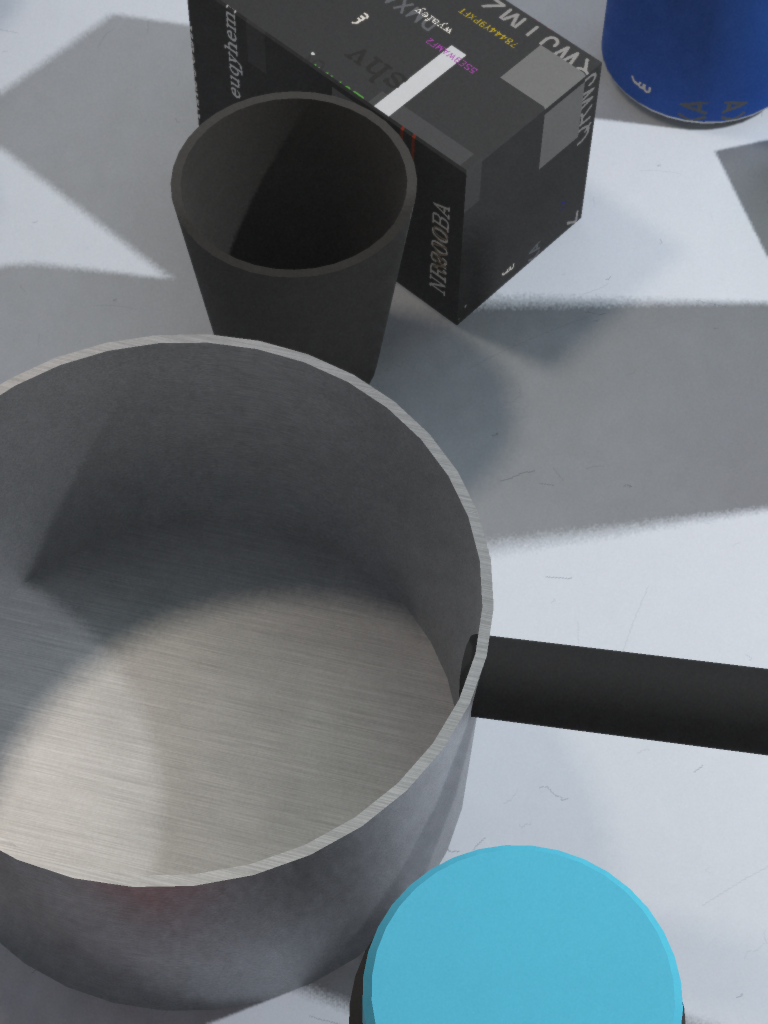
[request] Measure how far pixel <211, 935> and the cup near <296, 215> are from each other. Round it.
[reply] Going straight from pixel <211, 935> to the cup near <296, 215> covers 10 in.
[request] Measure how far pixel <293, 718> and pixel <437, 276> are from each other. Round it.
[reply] Going straight from pixel <293, 718> to pixel <437, 276> covers 7 in.
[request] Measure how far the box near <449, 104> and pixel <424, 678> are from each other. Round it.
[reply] Going straight from the box near <449, 104> to pixel <424, 678> covers 7 in.
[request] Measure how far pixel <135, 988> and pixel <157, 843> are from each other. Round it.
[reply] Going straight from pixel <135, 988> to pixel <157, 843> covers 2 in.
